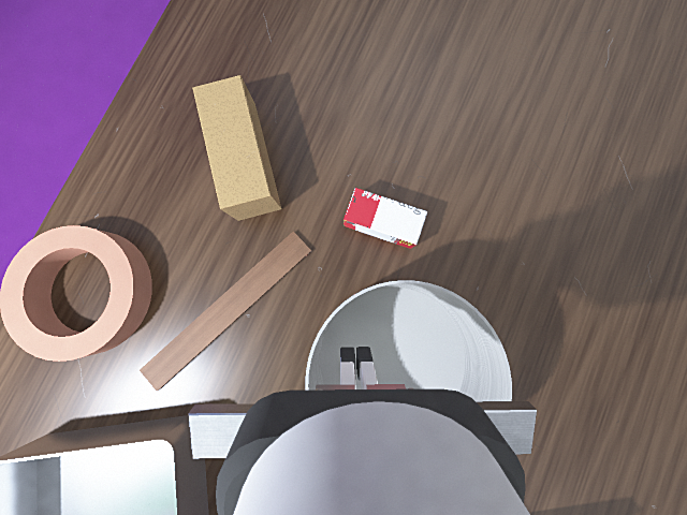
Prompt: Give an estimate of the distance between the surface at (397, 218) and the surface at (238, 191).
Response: 13.5 centimetres

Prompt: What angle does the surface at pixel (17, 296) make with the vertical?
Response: 88°

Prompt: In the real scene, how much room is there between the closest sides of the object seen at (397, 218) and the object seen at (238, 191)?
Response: 6.2 centimetres

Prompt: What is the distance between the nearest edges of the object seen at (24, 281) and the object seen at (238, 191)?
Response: 9.5 centimetres

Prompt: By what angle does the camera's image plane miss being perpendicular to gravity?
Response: 7°

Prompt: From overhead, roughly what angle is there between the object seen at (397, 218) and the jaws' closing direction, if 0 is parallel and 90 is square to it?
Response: 20°

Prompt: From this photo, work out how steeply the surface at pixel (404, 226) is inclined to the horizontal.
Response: 0°

